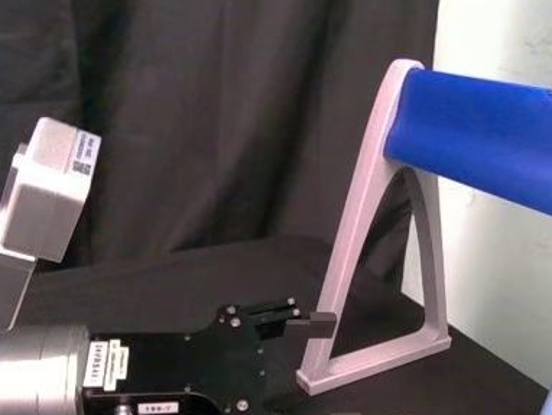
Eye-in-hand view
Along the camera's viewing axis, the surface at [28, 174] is 22 centimeters out.
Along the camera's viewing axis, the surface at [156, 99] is 75 centimeters out.
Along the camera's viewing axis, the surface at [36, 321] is 62 centimeters out.
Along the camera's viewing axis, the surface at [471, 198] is 95 centimeters out.
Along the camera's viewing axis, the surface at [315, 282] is 70 centimeters out.
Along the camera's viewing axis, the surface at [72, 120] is 71 centimeters out.
